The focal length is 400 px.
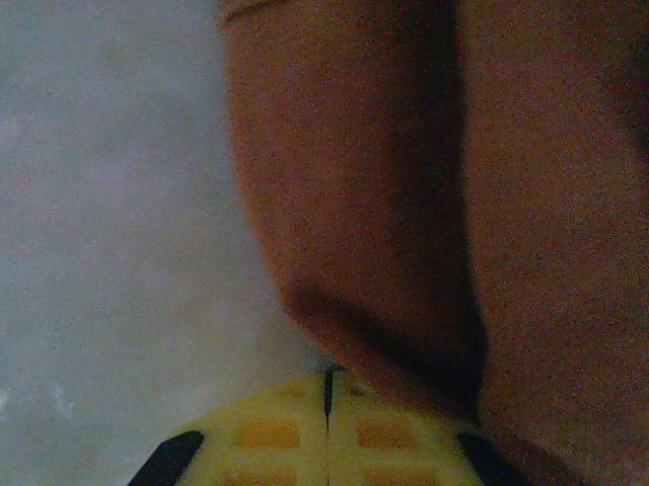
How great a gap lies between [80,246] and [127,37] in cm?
3.7

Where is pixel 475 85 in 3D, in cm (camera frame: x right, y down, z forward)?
(2.3, -2.5, 6.2)

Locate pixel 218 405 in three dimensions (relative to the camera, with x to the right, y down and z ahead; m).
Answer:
(-0.022, 0.035, 0.084)

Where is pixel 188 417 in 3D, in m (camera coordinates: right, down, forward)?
(-0.029, 0.037, 0.083)

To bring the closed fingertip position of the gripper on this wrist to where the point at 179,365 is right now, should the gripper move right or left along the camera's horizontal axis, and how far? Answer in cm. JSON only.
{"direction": "left", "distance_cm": 3.0}

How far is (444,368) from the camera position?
0.243 feet

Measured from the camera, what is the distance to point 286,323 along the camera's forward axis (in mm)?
85

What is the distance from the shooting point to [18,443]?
0.242 feet

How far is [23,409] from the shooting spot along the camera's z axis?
0.239 ft

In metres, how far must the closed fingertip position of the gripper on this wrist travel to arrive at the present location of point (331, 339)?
0.023

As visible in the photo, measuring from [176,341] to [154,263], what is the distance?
0.016 metres

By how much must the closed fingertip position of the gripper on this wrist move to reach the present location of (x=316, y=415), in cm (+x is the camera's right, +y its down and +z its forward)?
(-0.2, 0.0, -2.7)

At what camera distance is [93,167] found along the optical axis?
6.8 centimetres

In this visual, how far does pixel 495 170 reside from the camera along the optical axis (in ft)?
0.201

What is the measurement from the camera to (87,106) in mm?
66

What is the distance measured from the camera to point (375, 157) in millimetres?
70

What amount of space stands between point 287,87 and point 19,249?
54mm

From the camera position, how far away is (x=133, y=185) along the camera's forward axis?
7.1 cm

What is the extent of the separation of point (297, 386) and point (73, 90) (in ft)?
0.220
